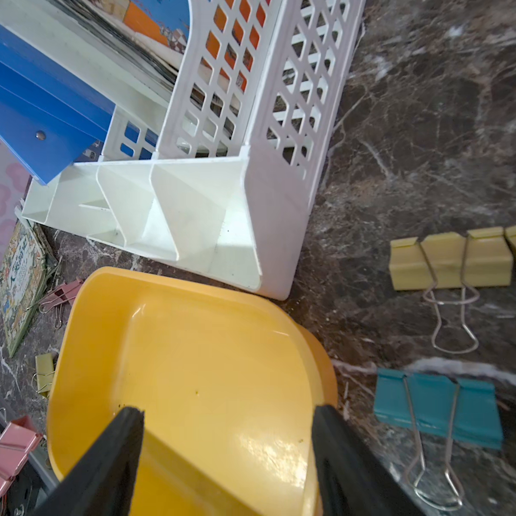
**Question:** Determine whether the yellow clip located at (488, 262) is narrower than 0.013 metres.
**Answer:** Nope

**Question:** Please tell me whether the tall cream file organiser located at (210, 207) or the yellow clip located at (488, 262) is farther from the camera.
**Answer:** The tall cream file organiser

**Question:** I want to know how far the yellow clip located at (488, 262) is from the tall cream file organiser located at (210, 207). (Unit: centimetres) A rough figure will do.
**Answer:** 18 centimetres

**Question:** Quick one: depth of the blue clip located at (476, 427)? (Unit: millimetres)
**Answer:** 130 millimetres

